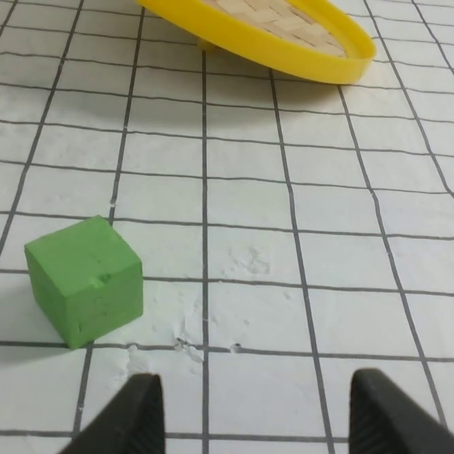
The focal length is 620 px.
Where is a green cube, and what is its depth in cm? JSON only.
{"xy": [84, 280], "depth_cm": 23.4}
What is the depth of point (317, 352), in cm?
26.5
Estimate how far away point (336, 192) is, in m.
0.345
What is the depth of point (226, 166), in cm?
35.2
